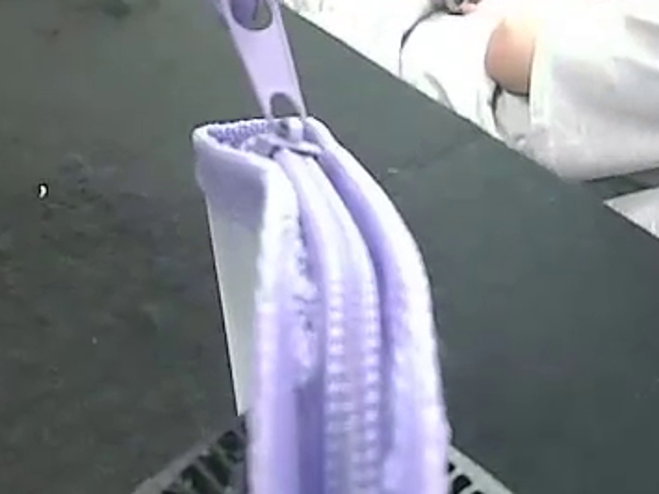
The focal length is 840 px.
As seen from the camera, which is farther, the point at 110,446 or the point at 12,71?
the point at 12,71

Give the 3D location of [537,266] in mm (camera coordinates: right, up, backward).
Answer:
(108, -10, -433)

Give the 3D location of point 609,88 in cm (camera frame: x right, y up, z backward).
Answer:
(20.1, 11.4, -60.3)

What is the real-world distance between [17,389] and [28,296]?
51mm

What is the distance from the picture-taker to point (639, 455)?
1.150ft

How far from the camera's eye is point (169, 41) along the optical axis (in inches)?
21.55

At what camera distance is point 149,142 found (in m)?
0.467

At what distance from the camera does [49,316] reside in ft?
1.200

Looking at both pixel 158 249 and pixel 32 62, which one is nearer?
pixel 158 249

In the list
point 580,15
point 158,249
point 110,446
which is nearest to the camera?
point 110,446

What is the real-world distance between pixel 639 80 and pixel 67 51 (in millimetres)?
379

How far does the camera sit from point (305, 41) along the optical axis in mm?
575

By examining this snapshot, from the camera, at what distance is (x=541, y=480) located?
1.101ft

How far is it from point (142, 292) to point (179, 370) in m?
0.048

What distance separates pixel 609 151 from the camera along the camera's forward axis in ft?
2.004

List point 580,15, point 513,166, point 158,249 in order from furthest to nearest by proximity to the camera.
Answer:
point 580,15
point 513,166
point 158,249

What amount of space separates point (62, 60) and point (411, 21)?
1.557 ft

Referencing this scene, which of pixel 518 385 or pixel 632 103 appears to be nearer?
pixel 518 385

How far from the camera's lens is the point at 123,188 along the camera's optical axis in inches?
17.10

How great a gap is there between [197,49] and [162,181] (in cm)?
13.7

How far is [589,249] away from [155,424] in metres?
0.249

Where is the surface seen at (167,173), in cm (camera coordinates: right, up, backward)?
(-8.4, 3.8, -44.8)

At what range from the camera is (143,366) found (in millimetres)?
352
